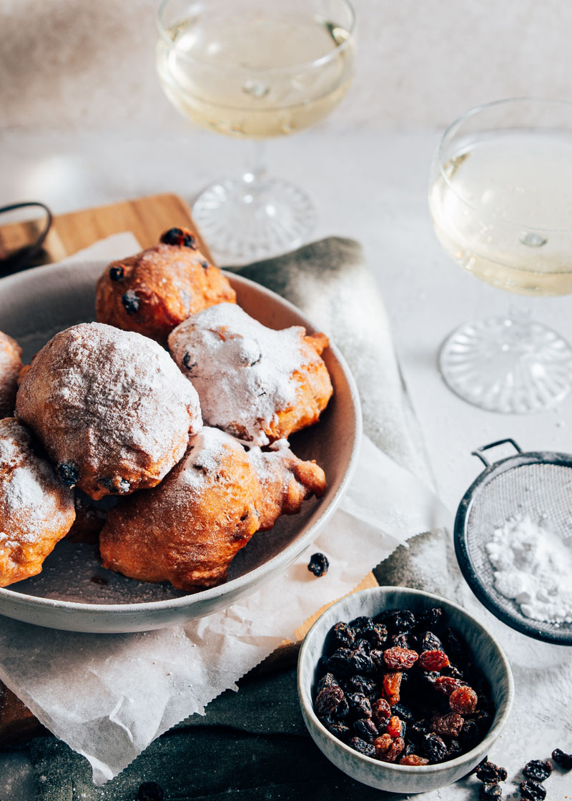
What's the actual width across the fried dough ball at pixel (107, 409) in centimetres? No need to be exact. Say it as you would aloud.
Seven centimetres.
how wide the ceramic bowl with speckled glaze at pixel (390, 769) is in centimetres? No need to be exact. Say it as you would aloud.
Nine centimetres.
Does the rim of ceramic bowl at pixel (390, 764) fit in 4 centimetres of space side to side? Reply YES or NO.
NO.
What's the small bowl of raisins at pixel (402, 688)'s width in centimetres? No need to be exact. Say it as you would aloud.
Nine centimetres.
What's the depth of the ceramic bowl with speckled glaze at pixel (390, 769) in this frame in centimetres? No need to be exact. Say it as you would aloud.
Forty-nine centimetres.
For a two-finger grasp, how wide is the glass foot at pixel (253, 218) in centimetres? No need to be exact. Say it as you would aloud.
Six centimetres.
